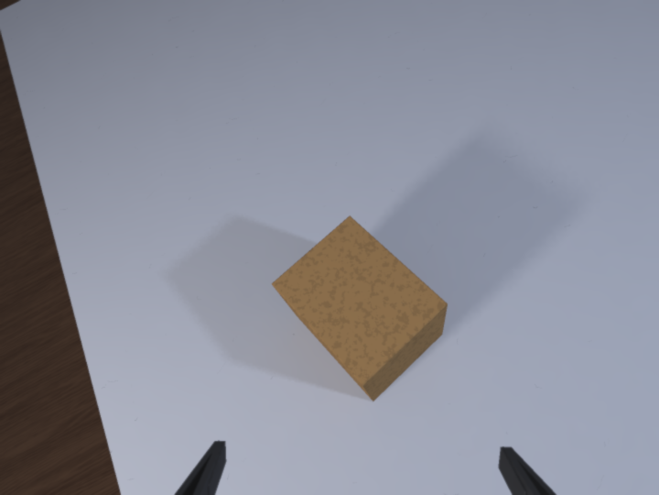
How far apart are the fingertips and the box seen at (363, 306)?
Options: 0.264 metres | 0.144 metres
0.144 metres

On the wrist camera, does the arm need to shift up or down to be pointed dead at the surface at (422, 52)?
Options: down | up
up

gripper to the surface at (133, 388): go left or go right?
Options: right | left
left

